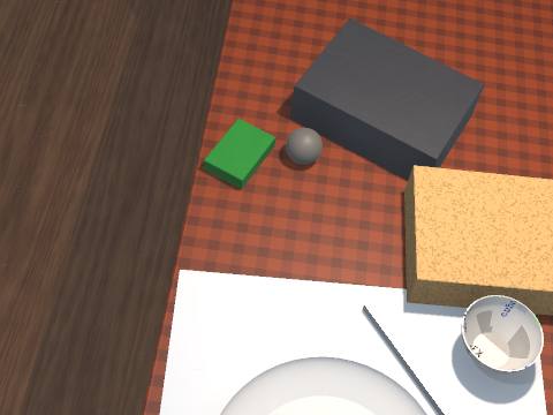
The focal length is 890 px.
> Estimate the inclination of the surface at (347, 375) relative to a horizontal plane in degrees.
29
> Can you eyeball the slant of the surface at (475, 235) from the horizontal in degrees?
0
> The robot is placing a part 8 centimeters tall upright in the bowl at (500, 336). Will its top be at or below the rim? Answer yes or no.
no
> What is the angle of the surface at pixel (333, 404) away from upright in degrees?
90
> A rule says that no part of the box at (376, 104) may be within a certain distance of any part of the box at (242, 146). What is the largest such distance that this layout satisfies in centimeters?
5
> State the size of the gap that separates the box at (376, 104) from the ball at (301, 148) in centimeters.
2
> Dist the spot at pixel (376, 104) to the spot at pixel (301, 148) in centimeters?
10
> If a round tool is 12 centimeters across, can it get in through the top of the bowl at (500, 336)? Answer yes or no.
no
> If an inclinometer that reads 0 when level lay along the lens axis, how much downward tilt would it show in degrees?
56
